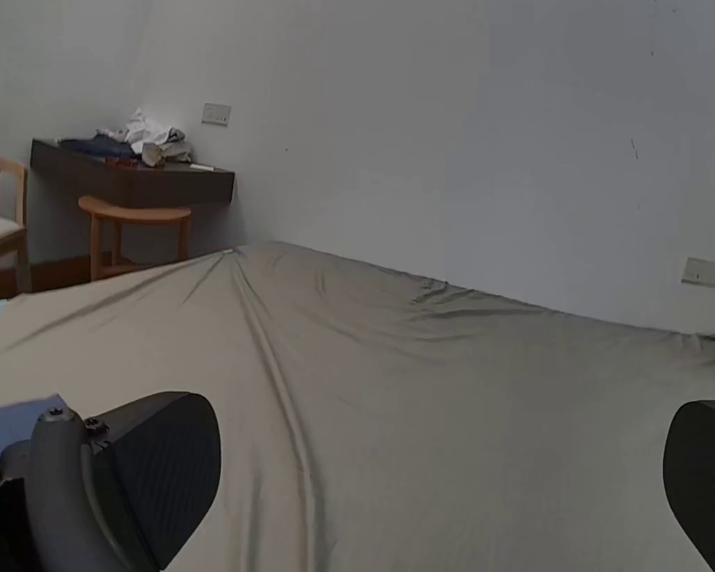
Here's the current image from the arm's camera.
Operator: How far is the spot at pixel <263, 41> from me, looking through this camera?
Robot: Roughly 1.6m
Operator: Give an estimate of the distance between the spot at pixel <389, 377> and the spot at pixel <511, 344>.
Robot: Roughly 0.4m
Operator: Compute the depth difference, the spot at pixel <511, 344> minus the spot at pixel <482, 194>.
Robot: Roughly -0.3m
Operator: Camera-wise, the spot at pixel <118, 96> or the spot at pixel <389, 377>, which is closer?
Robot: The spot at pixel <389, 377>
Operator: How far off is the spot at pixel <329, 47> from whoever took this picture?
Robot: Roughly 1.5m
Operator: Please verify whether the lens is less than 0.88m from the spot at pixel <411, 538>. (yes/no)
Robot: Yes
